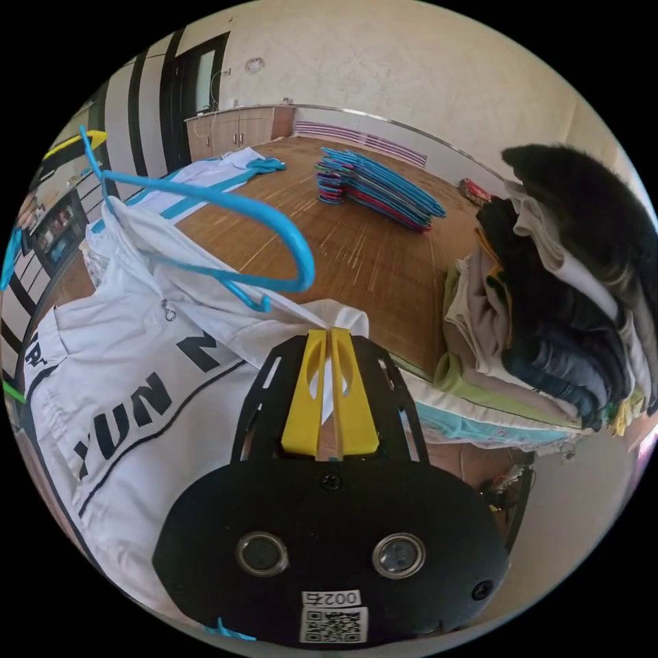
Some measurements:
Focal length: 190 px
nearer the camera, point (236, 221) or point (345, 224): Point (236, 221).
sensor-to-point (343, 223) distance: 0.532 m.
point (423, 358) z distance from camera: 0.348 m.
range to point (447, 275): 0.473 m.
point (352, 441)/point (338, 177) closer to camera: Point (352, 441).
